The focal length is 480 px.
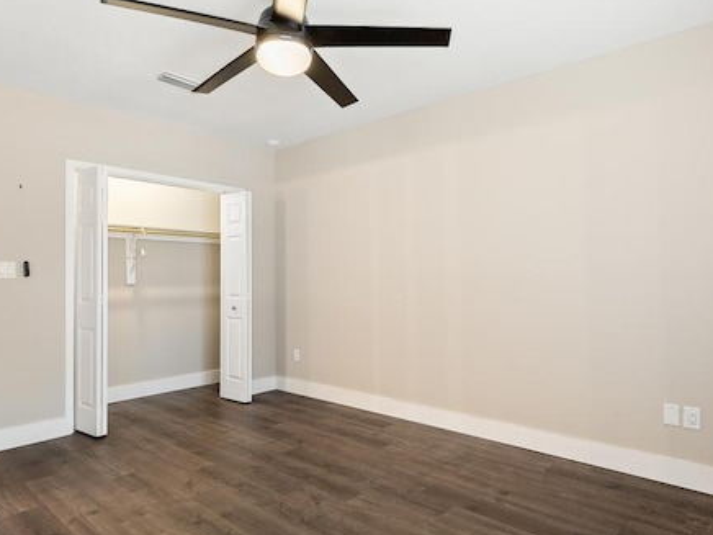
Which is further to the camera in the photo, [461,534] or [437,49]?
[437,49]

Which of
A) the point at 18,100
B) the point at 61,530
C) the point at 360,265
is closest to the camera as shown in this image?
the point at 61,530

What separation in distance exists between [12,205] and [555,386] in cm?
416

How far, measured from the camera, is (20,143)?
3552mm

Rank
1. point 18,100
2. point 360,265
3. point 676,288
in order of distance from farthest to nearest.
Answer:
1. point 360,265
2. point 18,100
3. point 676,288

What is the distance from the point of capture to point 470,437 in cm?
371

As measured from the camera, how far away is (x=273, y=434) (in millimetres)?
3779

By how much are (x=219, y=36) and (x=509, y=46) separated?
180 cm

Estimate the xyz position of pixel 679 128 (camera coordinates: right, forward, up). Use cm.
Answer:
(193, 294, 83)

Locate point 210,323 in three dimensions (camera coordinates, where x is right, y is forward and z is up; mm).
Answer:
(-1717, 5540, -656)

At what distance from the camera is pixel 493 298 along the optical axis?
369 cm

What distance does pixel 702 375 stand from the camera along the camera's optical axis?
2.84 meters

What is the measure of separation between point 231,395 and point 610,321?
350 cm

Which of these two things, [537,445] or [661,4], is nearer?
[661,4]

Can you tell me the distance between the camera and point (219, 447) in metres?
3.47

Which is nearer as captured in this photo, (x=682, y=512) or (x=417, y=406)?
(x=682, y=512)

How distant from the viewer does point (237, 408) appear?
4528 millimetres

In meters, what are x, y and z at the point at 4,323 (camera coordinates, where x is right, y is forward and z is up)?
(-2.60, 3.45, -0.41)

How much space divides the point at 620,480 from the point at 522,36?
2.77 m

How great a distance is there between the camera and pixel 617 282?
3.14 metres

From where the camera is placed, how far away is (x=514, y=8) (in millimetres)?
2669

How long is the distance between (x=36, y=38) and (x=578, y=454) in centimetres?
434

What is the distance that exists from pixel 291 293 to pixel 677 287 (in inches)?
136
